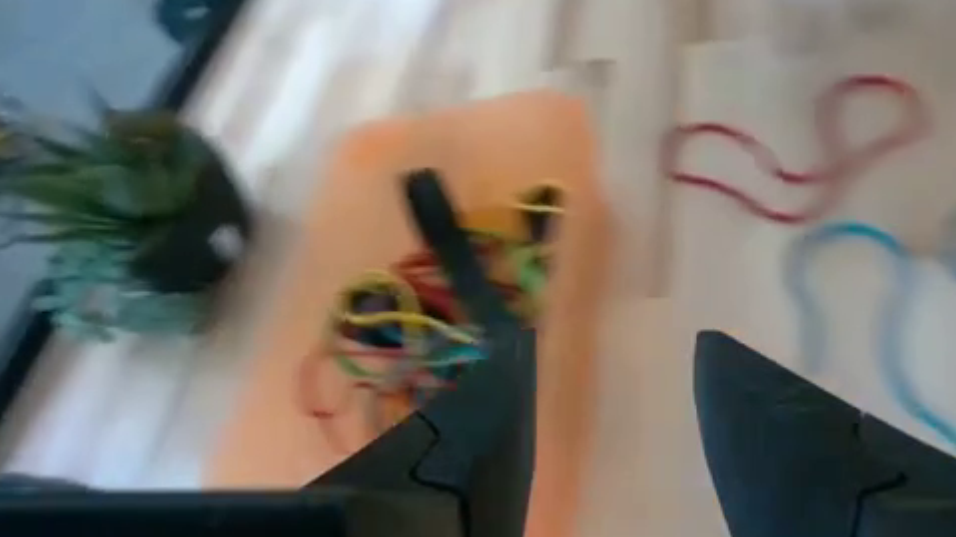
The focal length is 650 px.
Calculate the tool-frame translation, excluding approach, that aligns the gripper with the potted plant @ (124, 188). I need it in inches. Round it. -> In the gripper frame, pointing the fingers straight at the potted plant @ (124, 188) calls for a shift of 9 in to the left and 1 in down.
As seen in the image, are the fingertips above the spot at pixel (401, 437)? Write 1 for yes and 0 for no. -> 1.
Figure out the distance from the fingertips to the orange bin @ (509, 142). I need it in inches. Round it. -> The fingertips are 8 in from the orange bin @ (509, 142).
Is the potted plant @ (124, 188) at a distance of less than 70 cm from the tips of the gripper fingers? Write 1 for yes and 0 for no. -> 1
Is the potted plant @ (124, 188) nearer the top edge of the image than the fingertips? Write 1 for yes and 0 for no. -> 1.
